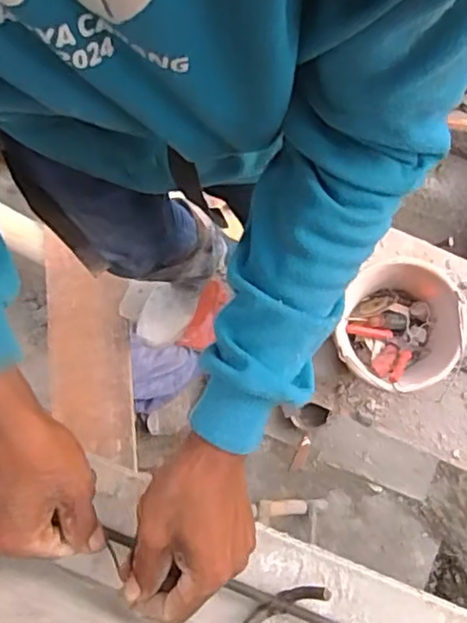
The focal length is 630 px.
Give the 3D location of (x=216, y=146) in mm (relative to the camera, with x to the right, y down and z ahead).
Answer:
(-7, -101, 396)

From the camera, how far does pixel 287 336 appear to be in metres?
0.390

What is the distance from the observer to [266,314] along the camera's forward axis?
0.388 m

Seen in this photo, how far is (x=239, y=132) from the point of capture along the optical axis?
366 millimetres

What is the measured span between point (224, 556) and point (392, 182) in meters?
0.253

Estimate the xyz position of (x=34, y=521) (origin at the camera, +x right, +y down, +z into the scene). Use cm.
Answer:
(-11.4, 12.6, 40.3)

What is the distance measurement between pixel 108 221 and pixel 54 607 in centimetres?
40.8

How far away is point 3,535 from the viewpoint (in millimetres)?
397

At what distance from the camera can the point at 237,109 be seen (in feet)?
1.091

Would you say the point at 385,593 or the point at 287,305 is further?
the point at 385,593

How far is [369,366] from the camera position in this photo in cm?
114.3

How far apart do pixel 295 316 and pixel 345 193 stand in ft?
0.262

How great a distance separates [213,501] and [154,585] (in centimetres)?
7.5

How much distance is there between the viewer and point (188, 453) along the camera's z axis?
1.322 feet

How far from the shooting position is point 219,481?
1.336 ft

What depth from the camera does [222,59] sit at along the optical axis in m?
0.282

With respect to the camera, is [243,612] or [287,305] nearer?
[287,305]

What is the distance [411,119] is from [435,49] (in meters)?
0.044

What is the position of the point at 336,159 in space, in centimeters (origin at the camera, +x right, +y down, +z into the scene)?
(6.2, -8.8, 36.1)

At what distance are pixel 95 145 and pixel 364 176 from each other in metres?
0.271
